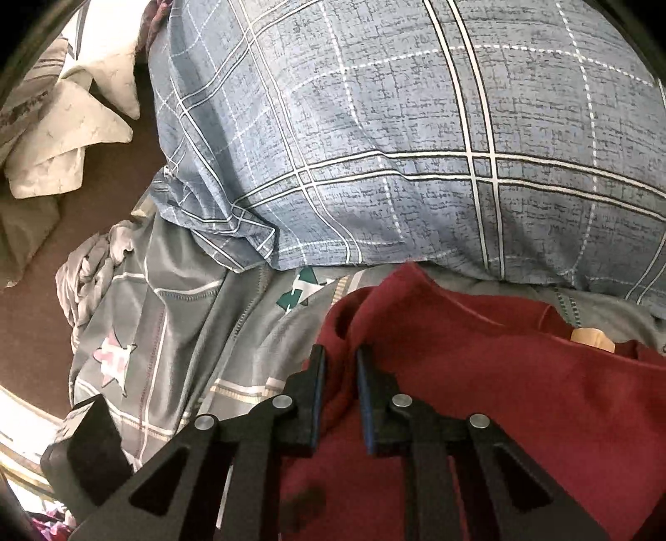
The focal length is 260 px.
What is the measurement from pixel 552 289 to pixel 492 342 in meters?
0.10

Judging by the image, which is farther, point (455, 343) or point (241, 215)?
point (241, 215)

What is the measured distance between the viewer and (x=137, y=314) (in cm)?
27.0

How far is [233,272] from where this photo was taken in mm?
297

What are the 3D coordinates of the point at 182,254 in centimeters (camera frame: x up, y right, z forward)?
(4.0, -20.2, 29.3)

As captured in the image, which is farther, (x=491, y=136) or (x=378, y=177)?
(x=378, y=177)

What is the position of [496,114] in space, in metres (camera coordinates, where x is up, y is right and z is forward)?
(0.093, 0.088, 0.096)

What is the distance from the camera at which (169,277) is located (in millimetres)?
285

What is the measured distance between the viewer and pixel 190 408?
0.24m

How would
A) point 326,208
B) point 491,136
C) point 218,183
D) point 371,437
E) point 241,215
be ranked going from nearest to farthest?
1. point 371,437
2. point 491,136
3. point 326,208
4. point 218,183
5. point 241,215

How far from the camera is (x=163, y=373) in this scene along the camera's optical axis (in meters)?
0.25

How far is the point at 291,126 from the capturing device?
0.584ft

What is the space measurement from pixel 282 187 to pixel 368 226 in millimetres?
92

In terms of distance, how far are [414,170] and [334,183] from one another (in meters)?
0.07

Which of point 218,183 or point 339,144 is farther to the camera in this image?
point 218,183

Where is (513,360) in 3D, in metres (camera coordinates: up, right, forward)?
(-0.042, 0.097, 0.110)

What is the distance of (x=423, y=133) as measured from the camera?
129mm

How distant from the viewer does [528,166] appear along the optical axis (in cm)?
10.2

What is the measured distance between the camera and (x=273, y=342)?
236 mm

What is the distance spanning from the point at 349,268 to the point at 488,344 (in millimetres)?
169

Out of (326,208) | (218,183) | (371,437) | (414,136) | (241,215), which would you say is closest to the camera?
(371,437)

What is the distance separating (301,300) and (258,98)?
0.21 metres

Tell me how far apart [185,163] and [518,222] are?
0.38m
